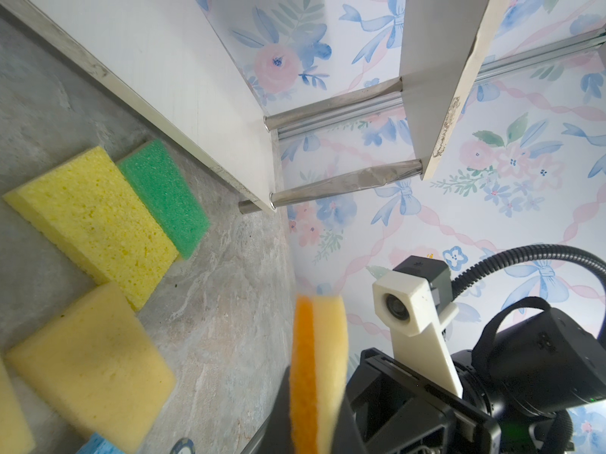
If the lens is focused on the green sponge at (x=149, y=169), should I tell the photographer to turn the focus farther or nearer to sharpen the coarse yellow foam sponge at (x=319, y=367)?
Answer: nearer
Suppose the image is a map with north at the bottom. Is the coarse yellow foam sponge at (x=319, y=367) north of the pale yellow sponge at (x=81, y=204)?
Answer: yes
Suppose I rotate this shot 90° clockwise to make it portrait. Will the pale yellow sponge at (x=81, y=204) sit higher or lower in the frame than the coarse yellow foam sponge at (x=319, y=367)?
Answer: higher
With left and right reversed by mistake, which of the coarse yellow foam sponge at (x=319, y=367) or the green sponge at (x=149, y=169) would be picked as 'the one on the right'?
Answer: the green sponge
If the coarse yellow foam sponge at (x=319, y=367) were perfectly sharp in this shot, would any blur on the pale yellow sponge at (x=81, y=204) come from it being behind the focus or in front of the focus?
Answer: behind the focus
